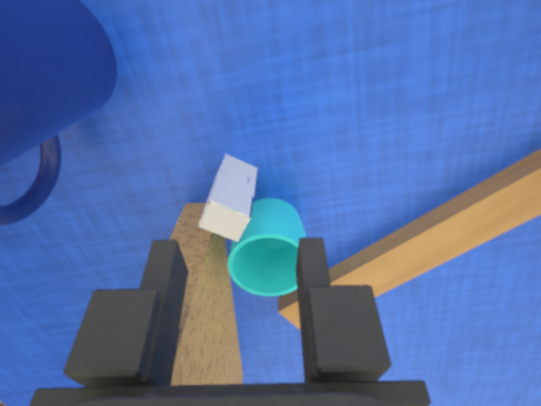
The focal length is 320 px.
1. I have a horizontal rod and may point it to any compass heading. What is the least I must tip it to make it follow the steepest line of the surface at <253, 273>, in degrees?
88°
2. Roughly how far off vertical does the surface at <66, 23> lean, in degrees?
0°
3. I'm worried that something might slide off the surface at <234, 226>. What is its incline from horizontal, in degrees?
0°
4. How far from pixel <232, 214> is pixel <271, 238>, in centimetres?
8 centimetres
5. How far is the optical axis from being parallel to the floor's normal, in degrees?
32°
